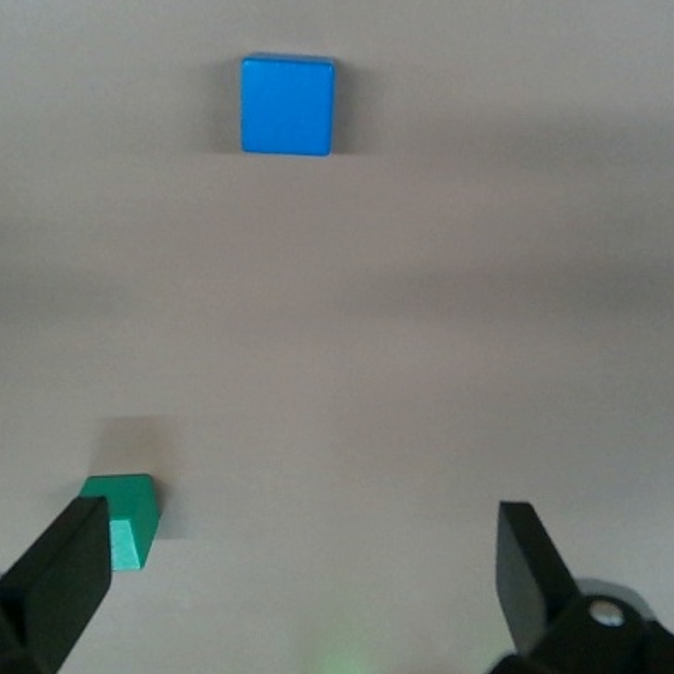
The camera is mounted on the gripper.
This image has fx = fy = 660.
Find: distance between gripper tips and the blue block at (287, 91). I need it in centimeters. 25.1 centimeters.
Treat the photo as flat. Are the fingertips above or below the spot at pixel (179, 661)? Above.
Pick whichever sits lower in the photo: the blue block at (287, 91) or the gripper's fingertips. The gripper's fingertips.
